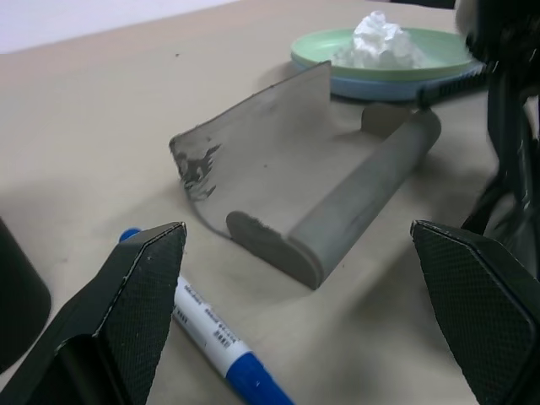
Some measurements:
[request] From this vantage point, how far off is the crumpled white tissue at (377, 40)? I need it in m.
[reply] 0.306 m or so.
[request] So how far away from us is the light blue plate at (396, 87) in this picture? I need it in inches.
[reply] Somewhere near 11.2 in.
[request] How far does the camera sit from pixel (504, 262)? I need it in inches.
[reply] It's roughly 2.7 in from the lens.
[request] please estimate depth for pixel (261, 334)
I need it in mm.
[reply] It's about 143 mm away.
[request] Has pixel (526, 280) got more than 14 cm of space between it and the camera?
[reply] No.
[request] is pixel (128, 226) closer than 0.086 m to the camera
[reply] No.
